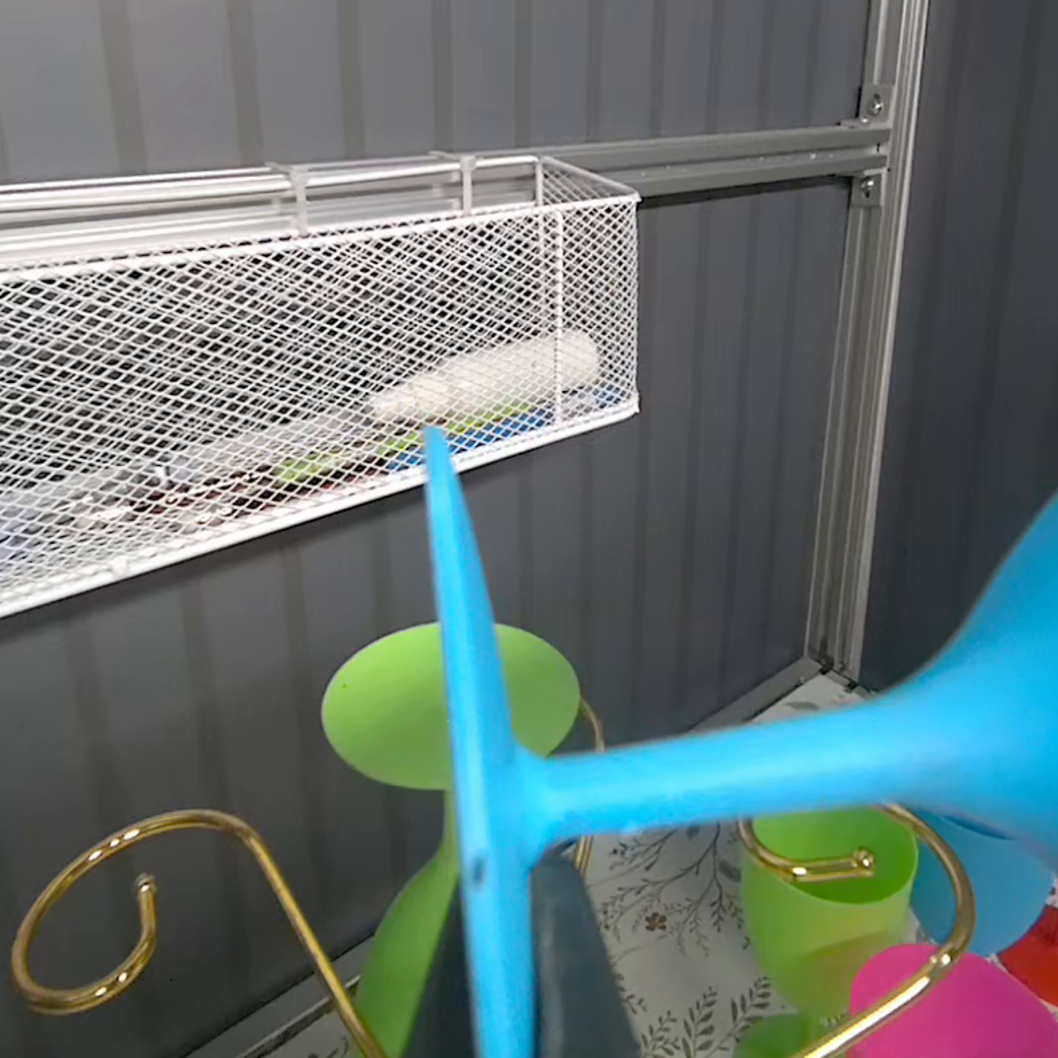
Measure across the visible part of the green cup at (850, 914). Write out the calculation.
True size ~ 7.7 cm
Edges: (745, 914), (910, 914)
Size in pixels = 910 - 745 = 165 px
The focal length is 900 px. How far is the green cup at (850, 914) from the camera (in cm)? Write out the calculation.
Depth = focal length * true size / size in pixels = 900 * 7.7 / 165 = 42.0 cm
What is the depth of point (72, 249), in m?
0.380
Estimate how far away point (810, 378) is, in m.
0.792
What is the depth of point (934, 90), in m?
0.721
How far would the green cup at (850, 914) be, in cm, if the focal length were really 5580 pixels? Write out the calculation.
Depth = focal length * true size / size in pixels = 5580 * 7.7 / 165 = 260.4 cm
